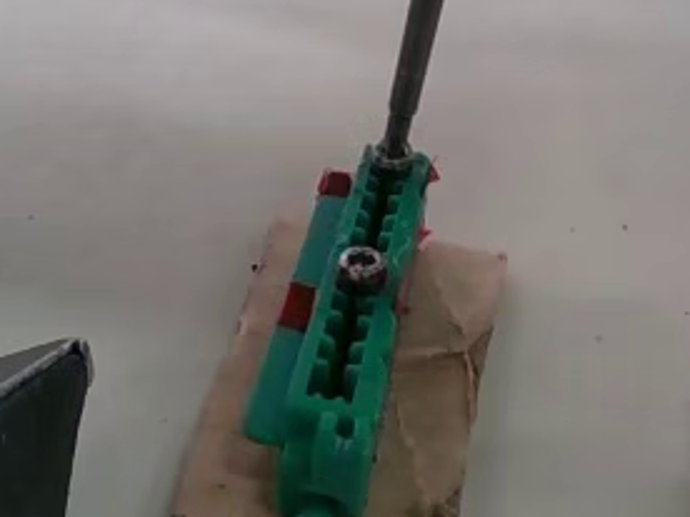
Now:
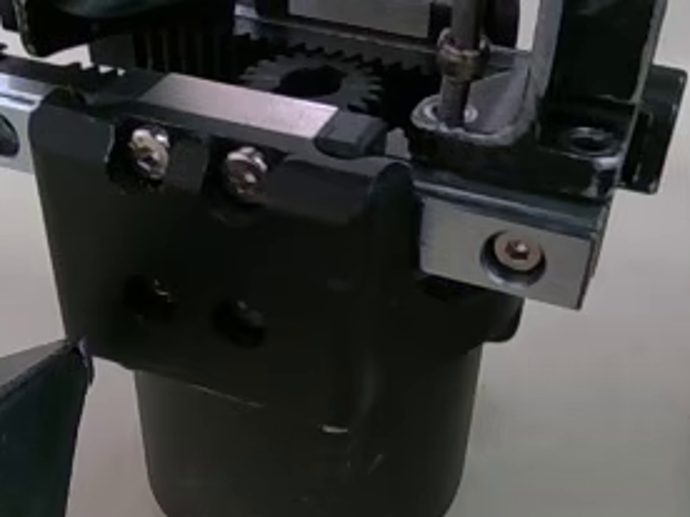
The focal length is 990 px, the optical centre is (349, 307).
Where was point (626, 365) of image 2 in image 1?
[184, 194]
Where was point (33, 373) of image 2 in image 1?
on the gripper
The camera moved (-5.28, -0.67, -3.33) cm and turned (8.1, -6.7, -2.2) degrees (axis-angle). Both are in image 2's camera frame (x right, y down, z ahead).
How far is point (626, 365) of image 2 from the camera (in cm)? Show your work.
Same point in image 1: (184, 194)
Lens distortion: small
With the camera's turn undone = (184, 194) rotated by (-8.1, 6.7, 2.2) degrees = (304, 331)
Disparity in x = 304 - 626 = -322 px
Pixels from centre = 304 - 349 = -45 px
Depth = (focal length * move right - pixels from centre * move ahead) / disparity = (990 * (-5.28) - (-45) * (-3.33)) / (-322) = (-5227.2 - 149.85) / (-322) = -5377.05 / (-322) = 16.7 cm
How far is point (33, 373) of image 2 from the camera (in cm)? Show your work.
Same point in image 1: it moves with the camera, so can't triangulate
Depth by eye: about 8.8 cm
